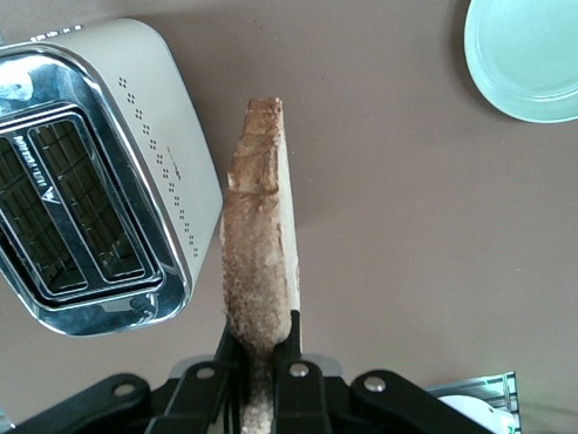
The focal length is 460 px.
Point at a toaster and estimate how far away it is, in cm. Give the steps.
Position in the image: (63, 142)
Opposite edges: (22, 44), (144, 324)
Span in the image = √((144 - 22)² + (324 - 44)²) = 305 px
Real span ≈ 24.3 cm
Distance from the camera = focal length × real span / span in the image = 460 × 24.3 / 305 = 36.6 cm
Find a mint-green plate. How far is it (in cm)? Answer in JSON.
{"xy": [564, 29], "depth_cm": 45.7}
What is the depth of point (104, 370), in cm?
67.4
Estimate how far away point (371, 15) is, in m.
0.46
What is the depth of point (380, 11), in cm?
46.0
